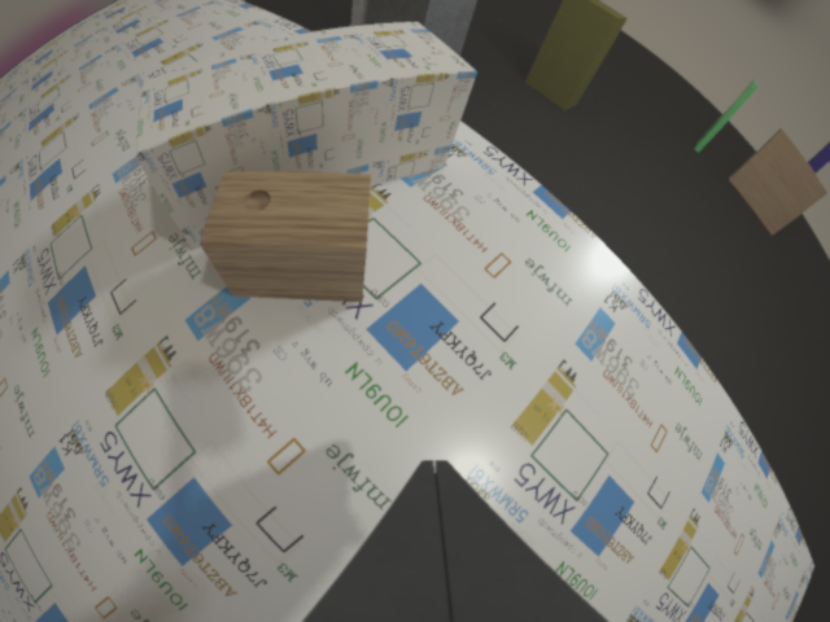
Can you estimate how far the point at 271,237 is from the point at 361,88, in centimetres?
9.1
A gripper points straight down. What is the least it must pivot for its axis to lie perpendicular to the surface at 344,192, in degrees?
0
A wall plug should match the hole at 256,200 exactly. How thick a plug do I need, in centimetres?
1.4
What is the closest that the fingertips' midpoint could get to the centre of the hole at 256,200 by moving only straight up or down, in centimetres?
13.7
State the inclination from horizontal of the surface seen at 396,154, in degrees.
90
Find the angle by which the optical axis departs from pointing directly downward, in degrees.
24
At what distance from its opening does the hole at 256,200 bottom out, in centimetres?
0.4
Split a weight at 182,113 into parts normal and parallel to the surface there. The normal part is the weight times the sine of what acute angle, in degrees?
90
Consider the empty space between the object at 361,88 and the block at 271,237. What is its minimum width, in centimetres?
0.5
